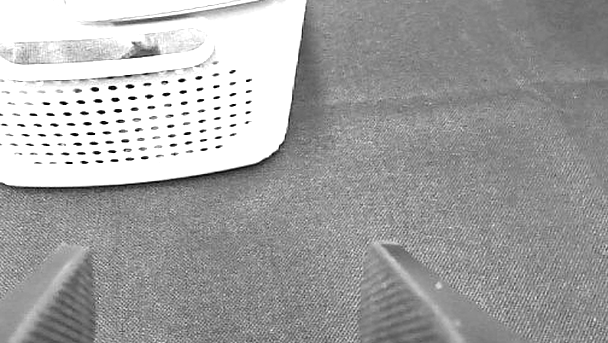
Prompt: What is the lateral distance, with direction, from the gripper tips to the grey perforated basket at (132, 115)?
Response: 5.4 centimetres left

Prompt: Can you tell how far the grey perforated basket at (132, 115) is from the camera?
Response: 37.0 centimetres

